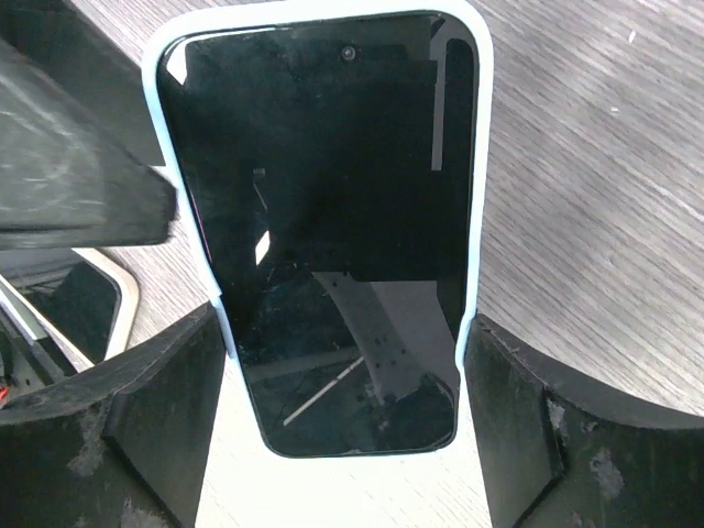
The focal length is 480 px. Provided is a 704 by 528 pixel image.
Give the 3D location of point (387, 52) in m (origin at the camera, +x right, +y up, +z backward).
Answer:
(0.007, 0.043, -0.097)

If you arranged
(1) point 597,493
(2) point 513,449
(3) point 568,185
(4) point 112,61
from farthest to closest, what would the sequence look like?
(3) point 568,185, (4) point 112,61, (2) point 513,449, (1) point 597,493

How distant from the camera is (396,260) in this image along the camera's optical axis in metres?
0.12

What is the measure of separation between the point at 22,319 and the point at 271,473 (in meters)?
0.26

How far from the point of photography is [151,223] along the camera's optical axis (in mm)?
94

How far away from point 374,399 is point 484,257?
8.2 cm

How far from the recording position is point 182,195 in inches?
4.55

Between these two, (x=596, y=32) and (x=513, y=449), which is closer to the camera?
(x=513, y=449)

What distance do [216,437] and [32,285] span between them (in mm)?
188

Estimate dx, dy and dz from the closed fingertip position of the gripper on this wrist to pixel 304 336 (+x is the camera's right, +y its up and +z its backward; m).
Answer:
(-0.012, -0.004, 0.010)

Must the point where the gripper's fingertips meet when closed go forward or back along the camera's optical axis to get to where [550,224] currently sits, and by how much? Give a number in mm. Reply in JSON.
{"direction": "forward", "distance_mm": 37}

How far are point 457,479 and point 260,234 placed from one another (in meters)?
0.17

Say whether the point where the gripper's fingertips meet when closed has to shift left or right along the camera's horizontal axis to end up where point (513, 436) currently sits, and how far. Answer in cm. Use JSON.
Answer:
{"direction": "right", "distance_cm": 3.6}

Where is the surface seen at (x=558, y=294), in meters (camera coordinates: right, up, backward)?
(0.082, -0.012, -0.189)

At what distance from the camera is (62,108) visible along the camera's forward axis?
0.08 meters

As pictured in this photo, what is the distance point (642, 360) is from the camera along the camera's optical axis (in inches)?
7.01

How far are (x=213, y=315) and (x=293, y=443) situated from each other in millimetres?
63

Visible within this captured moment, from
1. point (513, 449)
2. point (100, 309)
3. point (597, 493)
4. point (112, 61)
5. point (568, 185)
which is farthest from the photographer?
point (100, 309)

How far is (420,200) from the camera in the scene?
0.11m

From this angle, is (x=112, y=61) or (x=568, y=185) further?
(x=568, y=185)

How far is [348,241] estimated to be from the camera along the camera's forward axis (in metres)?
0.12

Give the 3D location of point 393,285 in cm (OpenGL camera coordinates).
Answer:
(1.1, -0.6, -12.8)

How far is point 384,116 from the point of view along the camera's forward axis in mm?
104

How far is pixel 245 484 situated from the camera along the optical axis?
0.29m

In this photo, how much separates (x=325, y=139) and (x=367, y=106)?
12 millimetres

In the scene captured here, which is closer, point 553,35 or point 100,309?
point 553,35

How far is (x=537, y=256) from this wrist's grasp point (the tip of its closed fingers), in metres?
0.09
